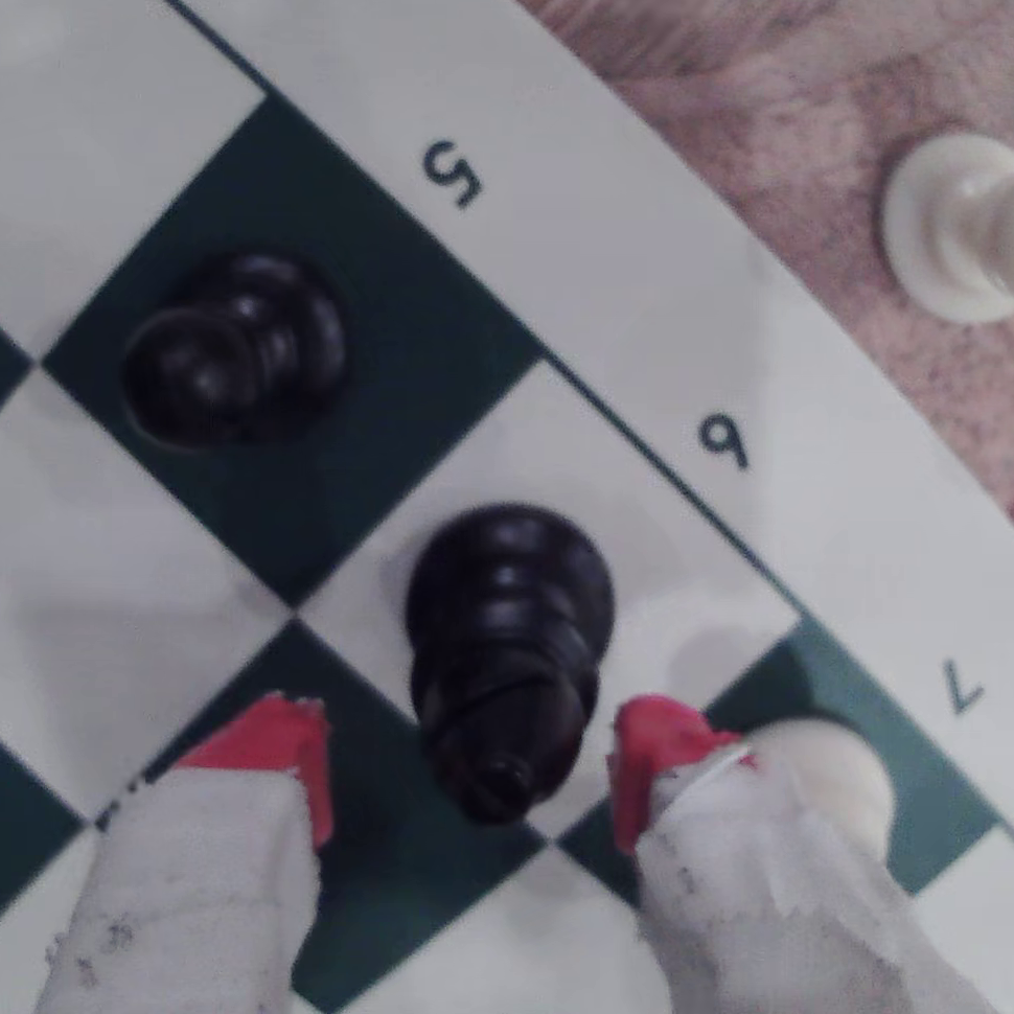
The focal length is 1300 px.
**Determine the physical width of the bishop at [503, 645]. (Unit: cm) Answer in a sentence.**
To fit around the bishop at [503, 645], the fingers should spread 1.7 cm.

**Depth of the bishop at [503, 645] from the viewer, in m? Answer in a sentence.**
The bishop at [503, 645] sits 0.106 m from the camera.

